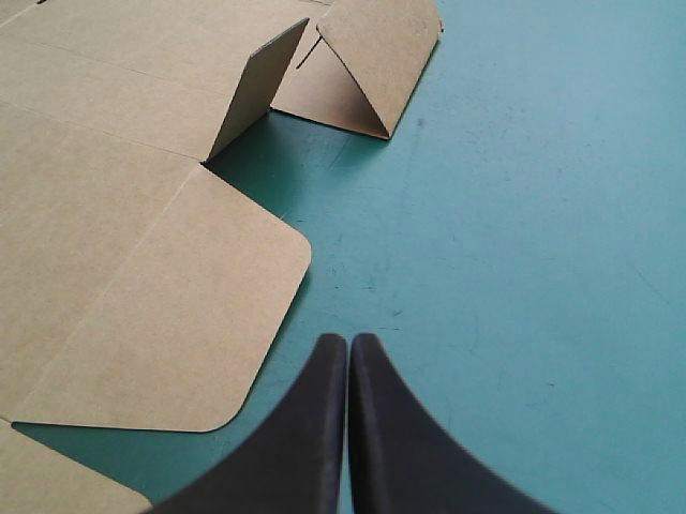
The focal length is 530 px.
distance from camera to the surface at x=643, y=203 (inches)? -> 14.9 in
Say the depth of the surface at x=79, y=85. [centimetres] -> 43.4 cm
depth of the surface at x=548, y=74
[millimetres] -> 482 mm
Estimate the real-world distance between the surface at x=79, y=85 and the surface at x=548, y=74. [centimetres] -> 40.3 cm
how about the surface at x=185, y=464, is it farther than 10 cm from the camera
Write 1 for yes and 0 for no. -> 1
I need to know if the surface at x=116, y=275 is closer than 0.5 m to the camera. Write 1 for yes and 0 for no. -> 1
